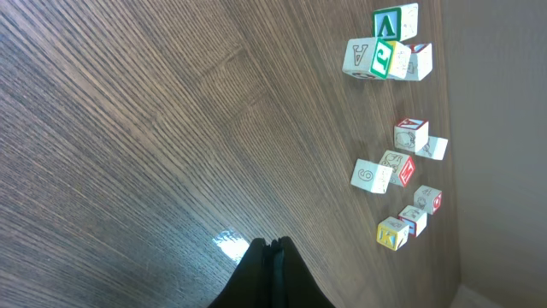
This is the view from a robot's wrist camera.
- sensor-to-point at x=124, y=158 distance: 160 millimetres
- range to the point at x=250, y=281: 64 millimetres
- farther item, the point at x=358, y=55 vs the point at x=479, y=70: the point at x=479, y=70
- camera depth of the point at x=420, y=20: 325 millimetres
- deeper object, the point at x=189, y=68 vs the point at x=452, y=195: the point at x=452, y=195
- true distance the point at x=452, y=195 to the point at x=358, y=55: 457 millimetres
